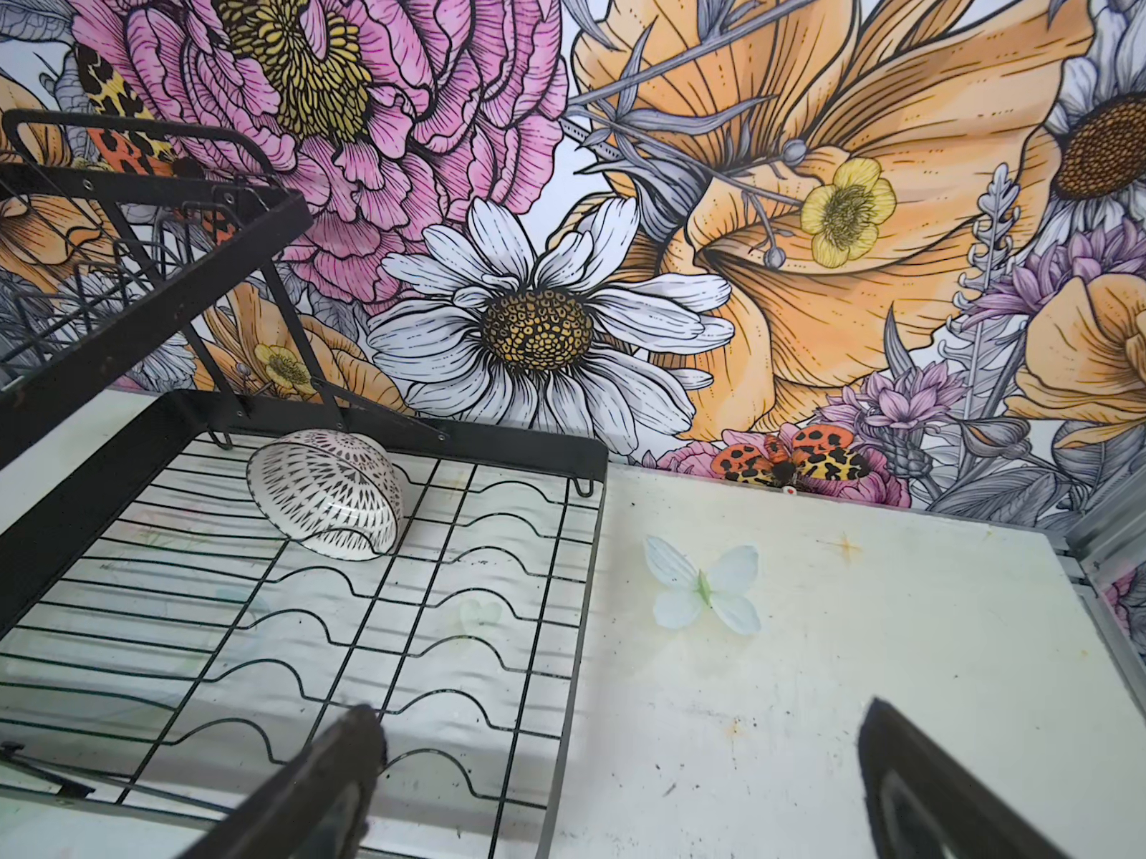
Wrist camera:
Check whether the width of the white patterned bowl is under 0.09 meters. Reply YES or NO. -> NO
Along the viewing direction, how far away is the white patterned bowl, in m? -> 0.410 meters
